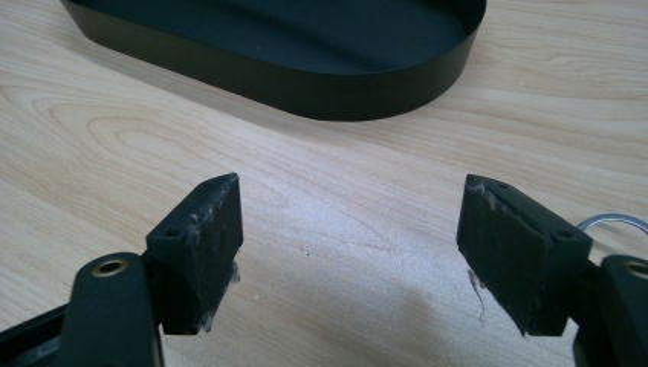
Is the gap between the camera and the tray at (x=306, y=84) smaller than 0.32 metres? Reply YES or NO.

YES

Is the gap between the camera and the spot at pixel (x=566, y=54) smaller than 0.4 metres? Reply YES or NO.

YES

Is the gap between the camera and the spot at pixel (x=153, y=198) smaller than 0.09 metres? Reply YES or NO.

NO

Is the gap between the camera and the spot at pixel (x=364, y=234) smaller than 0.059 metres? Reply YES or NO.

NO

